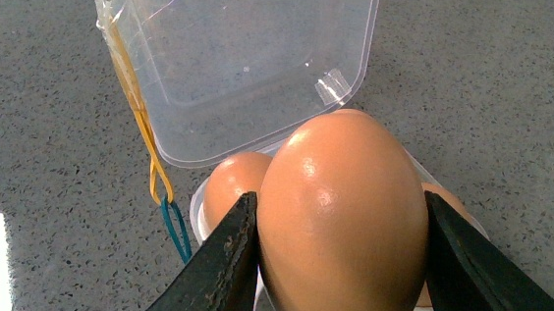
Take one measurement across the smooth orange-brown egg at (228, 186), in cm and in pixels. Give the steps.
Actual span ≈ 3.2 cm
Opposite edges: (203, 207), (266, 155)
Apparent span = sqrt((266 - 203)^2 + (207 - 155)^2) = 82 px
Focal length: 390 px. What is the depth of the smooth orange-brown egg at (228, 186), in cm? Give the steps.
Depth = focal length * actual span / apparent span = 390 * 3.2 / 82 = 15.2 cm
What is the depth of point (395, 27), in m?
0.336
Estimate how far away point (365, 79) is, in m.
0.286
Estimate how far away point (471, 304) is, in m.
0.070
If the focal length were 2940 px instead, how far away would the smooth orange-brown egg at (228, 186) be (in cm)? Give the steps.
Depth = focal length * actual span / apparent span = 2940 * 3.2 / 82 = 114.7 cm
